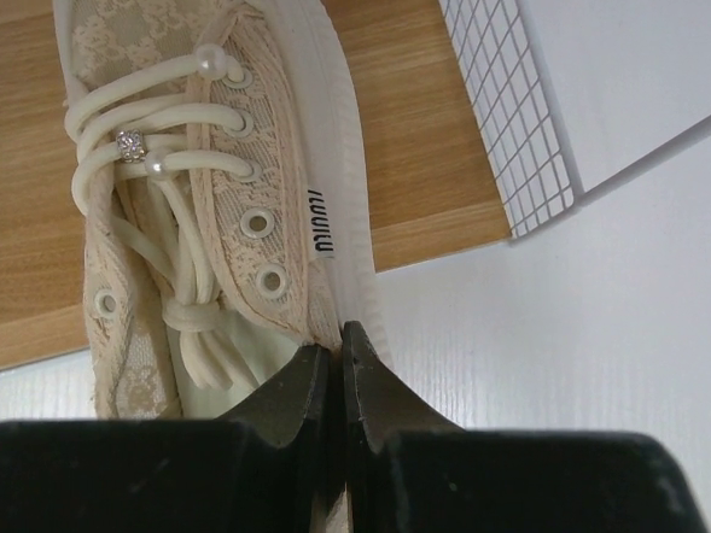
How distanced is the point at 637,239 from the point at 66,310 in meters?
0.279

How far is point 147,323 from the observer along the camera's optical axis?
12.8 centimetres

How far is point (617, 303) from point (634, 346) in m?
0.022

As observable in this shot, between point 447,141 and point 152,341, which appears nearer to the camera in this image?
point 152,341

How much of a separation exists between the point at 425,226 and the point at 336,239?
0.097 metres

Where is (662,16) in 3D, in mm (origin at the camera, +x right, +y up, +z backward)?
(166, 136, -257)

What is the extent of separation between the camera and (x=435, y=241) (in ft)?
0.740

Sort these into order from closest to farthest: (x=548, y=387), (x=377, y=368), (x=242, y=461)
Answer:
1. (x=242, y=461)
2. (x=377, y=368)
3. (x=548, y=387)

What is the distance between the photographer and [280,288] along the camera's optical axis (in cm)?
12.1

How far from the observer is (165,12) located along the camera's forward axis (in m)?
0.142

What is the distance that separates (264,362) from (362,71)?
162 mm

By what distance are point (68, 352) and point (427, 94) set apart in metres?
0.212

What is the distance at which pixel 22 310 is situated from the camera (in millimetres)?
215

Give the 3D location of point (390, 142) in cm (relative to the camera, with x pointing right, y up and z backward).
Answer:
(1.7, 6.0, -23.0)

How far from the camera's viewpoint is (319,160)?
14.0 cm

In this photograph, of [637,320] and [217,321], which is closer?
[217,321]

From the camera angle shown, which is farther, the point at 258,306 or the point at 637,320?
the point at 637,320

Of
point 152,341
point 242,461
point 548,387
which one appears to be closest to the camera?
point 242,461

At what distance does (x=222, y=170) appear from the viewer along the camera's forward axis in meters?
0.125

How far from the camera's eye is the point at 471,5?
22.1cm

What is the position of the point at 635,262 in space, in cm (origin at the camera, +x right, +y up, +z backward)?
(14.0, 0.2, -23.7)

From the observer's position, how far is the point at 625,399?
0.227 metres

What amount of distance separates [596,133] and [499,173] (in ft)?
0.214
